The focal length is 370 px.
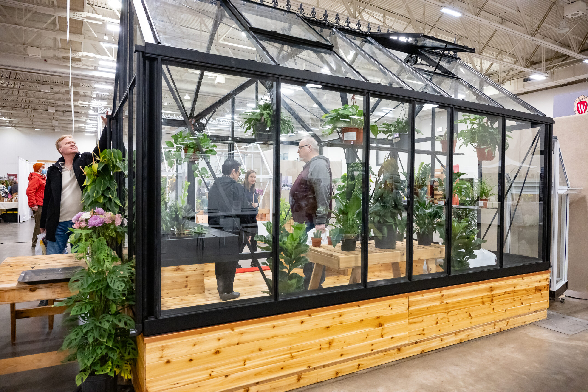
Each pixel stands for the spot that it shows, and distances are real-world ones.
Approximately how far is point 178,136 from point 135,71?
47 centimetres

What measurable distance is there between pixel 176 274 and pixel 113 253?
51 centimetres

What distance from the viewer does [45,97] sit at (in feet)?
47.3

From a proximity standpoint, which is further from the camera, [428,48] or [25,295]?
[428,48]

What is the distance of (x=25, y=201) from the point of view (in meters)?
14.8

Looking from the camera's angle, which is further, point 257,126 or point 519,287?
point 519,287

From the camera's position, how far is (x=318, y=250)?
9.71 ft

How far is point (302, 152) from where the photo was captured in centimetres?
285

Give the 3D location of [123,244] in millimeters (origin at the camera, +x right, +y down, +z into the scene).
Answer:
(-1402, 402, 3018)

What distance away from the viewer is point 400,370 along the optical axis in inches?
122

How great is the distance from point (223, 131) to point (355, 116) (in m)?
1.12

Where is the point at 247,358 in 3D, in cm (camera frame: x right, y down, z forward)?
(-32, 113, 256)

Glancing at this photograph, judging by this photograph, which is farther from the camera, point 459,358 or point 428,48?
point 428,48

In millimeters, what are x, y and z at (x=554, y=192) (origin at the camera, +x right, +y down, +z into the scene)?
(3420, -48, 4828)

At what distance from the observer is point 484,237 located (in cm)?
395

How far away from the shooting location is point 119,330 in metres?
2.53

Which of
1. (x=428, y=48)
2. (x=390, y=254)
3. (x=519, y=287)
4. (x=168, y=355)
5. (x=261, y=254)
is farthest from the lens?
(x=428, y=48)

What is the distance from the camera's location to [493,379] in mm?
2975

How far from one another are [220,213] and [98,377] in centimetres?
131

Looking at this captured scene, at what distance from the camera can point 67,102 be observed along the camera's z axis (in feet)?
49.0

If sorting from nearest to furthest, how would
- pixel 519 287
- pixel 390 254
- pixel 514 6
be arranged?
pixel 390 254, pixel 519 287, pixel 514 6

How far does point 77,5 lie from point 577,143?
31.5 ft

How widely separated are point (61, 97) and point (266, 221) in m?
14.9
